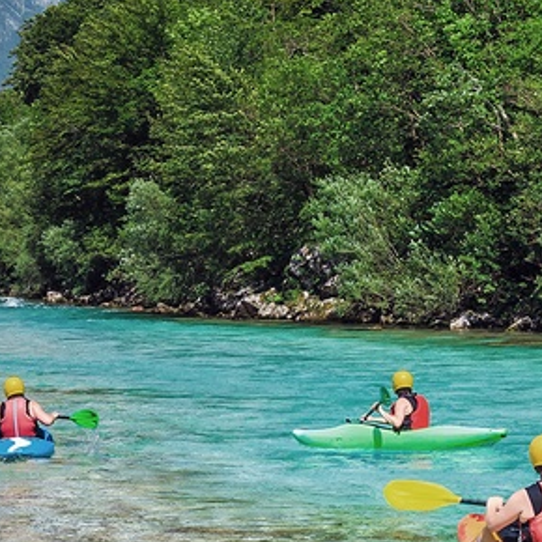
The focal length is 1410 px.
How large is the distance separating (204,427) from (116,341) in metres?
16.8

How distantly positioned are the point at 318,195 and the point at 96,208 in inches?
712

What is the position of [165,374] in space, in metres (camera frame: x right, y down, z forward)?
(-1.97, 1.93, 26.17)

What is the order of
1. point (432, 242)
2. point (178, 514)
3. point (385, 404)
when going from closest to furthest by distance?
point (178, 514), point (385, 404), point (432, 242)

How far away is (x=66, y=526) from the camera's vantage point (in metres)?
11.7

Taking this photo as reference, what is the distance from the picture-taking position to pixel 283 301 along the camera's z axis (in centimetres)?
4241

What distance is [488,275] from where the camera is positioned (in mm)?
34863

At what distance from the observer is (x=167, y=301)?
159 ft

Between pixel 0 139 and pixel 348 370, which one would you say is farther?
pixel 0 139

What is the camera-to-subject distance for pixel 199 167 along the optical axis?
46.7 meters

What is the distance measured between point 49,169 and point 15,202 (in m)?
7.69

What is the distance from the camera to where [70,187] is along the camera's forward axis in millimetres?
58026

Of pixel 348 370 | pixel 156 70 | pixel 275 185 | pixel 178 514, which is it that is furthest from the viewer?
pixel 156 70

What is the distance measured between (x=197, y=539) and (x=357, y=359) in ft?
55.4

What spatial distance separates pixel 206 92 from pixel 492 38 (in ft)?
37.8

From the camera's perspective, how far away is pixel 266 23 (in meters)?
50.0

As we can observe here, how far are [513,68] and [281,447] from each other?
21266mm

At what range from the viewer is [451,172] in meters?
36.1

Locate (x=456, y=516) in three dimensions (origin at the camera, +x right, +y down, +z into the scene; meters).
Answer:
(1.62, 2.14, 12.25)

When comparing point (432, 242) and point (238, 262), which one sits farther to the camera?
point (238, 262)

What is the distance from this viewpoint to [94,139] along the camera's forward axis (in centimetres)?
5690

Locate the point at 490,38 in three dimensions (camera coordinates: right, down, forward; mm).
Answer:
(5718, -6043, 37676)

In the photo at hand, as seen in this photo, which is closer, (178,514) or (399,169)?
(178,514)
